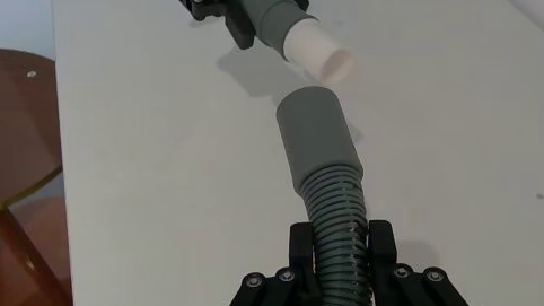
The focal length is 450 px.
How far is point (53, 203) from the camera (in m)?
1.037
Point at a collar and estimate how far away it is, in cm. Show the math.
Pixel: (313, 136)
Opposite edges: (285, 148), (348, 127)
Apparent size = sqrt((348 - 285)^2 + (148 - 127)^2) = 66 px
Actual size: about 2.7 cm
Depth = focal length * actual size / apparent size = 450 * 2.7 / 66 = 18.4 cm
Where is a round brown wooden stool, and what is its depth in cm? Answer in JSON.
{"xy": [0, 128], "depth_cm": 72.3}
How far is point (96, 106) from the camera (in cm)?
36.1
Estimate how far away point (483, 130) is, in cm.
35.1
